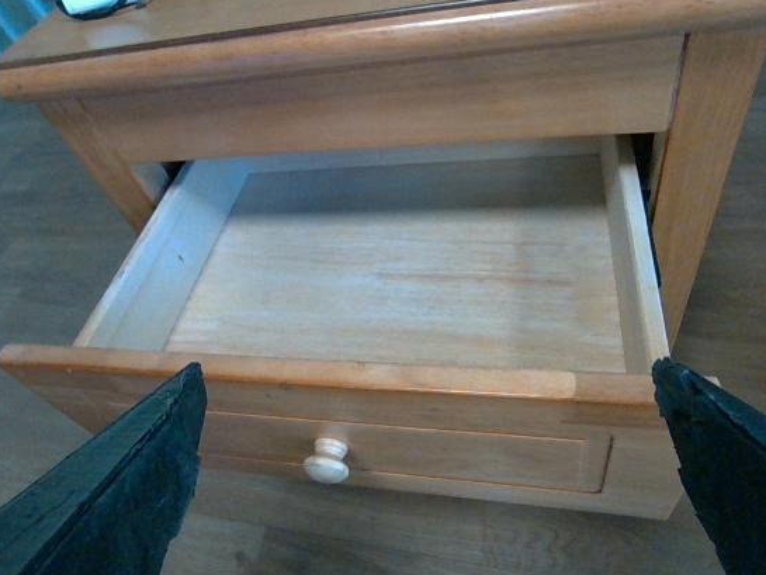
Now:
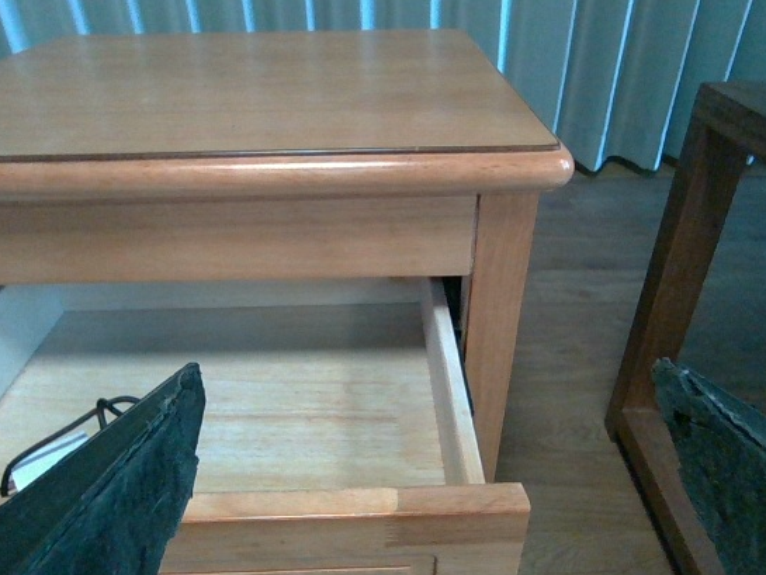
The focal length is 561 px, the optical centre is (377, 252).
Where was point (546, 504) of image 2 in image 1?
[734, 360]
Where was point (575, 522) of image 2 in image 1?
out of view
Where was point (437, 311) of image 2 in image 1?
[623, 170]
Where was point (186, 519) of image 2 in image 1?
[371, 386]
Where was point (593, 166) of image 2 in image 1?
out of view
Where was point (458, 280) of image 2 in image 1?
[651, 136]
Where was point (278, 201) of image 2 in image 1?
[444, 61]
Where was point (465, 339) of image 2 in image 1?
[655, 201]
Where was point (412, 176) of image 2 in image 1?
[601, 19]
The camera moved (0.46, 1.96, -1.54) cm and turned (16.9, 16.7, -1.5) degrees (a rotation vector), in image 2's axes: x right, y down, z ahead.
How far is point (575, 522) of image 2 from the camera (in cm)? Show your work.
In image 1: out of view, so can't triangulate
Depth ~ 64.7 cm
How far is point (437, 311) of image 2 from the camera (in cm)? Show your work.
In image 1: (623, 170)
Lens distortion: small
Corrected for the turn = (623, 170) rotated by (-16.9, -16.7, 1.5) degrees = (445, 342)
Parallax in y = 342 - 311 = 31 px
Pixels from centre = 342 - 252 = 90 px
Depth = (focal length * move down - pixels from centre * move ahead) / parallax = (561 * 1.96 - 90 * (-1.54)) / 31 = (1099.56 - (-138.6)) / 31 = 1238.16 / 31 = 39.9 cm
